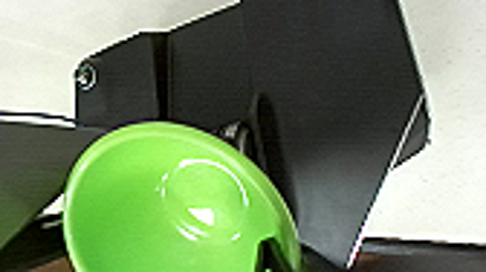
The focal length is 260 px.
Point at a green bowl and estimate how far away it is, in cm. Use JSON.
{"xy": [180, 198], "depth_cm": 16.8}
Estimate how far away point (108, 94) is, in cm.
54.7
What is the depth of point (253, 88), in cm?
41.6
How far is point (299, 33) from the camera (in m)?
0.41
